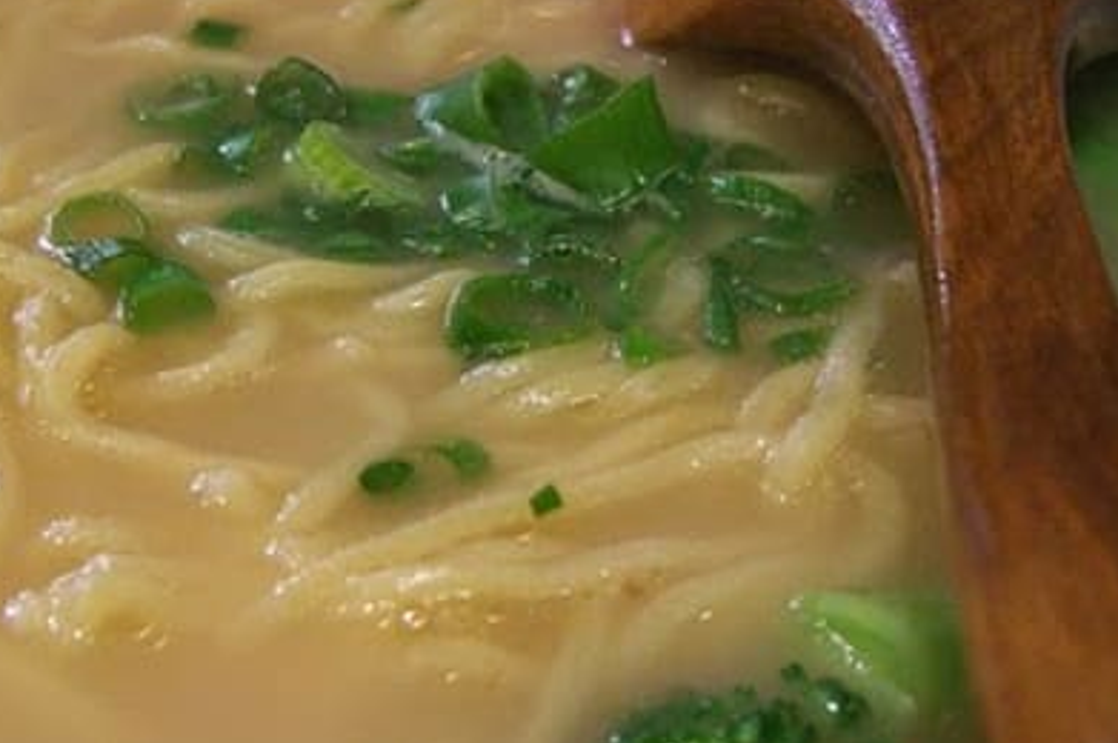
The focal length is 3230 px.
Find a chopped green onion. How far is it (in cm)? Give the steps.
Pixel: (782, 278)
Edge pixels: (713, 258), (853, 292)
Span in the image = √((853 - 713)² + (292 - 258)²) = 144 px
Actual span ≈ 1.6 cm
Depth = focal length · actual span / span in the image = 3230 · 1.6 / 144 = 35.9 cm
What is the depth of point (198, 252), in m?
0.351
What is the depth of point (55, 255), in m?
0.350
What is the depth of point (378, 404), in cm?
33.2
